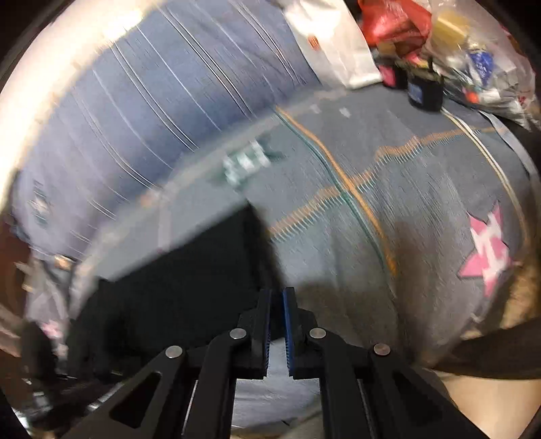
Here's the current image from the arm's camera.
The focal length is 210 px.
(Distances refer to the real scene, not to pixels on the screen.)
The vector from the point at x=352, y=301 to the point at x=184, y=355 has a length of 4.4 inches.
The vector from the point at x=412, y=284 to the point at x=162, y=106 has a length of 20.5 inches.
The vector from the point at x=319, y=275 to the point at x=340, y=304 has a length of 1.1 inches.
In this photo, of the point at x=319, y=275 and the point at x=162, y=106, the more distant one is the point at x=162, y=106.
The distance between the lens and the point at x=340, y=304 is 5.3 inches.
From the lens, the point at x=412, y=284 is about 4.7 inches away.
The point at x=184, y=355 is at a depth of 2.6 inches.
